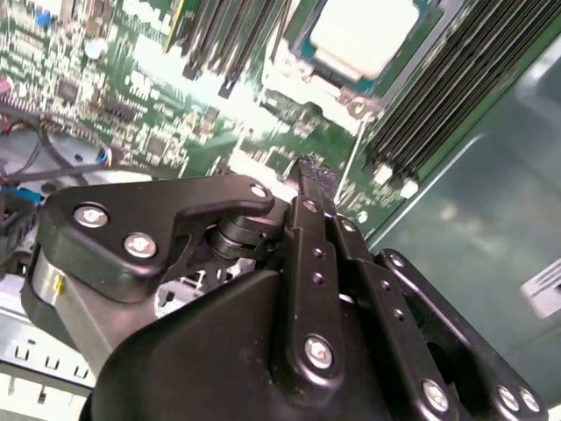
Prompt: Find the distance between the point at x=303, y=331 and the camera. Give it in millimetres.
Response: 65 millimetres

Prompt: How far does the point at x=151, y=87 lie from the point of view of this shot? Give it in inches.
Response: 8.0 inches

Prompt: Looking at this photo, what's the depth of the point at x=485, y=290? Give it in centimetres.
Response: 16.3 centimetres

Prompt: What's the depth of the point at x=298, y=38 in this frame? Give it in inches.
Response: 7.1 inches

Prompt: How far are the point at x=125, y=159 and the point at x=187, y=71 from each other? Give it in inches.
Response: 3.3 inches

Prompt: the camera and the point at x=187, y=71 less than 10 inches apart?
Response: yes

